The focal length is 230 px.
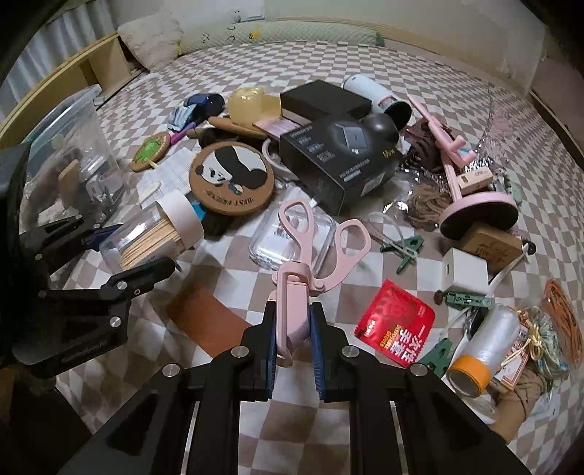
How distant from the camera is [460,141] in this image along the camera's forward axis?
0.602 ft

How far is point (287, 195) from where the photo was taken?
0.843ft

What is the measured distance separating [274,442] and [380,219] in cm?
24.9

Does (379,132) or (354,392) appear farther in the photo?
(379,132)

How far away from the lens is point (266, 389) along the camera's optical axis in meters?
0.06

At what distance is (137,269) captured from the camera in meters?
0.12

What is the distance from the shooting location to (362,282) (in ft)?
0.67

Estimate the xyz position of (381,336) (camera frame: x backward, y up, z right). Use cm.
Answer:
(-17.7, -7.5, 7.7)

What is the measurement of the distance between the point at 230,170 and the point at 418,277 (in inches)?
9.06

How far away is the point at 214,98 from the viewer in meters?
0.33

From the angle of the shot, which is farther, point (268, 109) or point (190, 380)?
point (268, 109)

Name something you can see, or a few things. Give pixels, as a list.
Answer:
- clear bin (73,146)

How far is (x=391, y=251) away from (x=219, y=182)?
194 millimetres

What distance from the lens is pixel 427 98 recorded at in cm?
36.7

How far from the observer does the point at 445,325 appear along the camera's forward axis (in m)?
0.18

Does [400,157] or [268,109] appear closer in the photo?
[400,157]

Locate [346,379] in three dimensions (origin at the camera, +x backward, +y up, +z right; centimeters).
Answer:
(-6.7, -4.4, 1.8)

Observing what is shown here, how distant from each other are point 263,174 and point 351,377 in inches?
8.95
